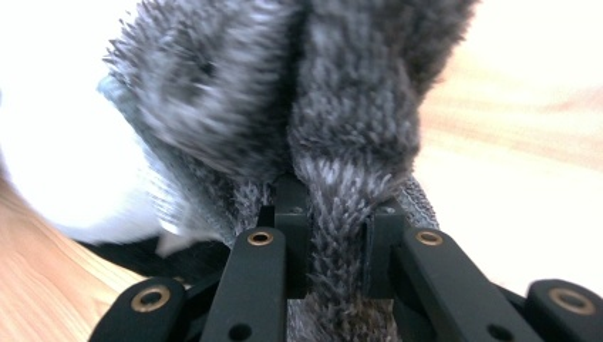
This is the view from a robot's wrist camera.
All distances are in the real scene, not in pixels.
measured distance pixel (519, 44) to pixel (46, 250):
35.1 centimetres
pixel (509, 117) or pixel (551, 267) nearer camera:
pixel (551, 267)
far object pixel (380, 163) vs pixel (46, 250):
pixel (46, 250)
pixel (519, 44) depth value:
18.2 centimetres
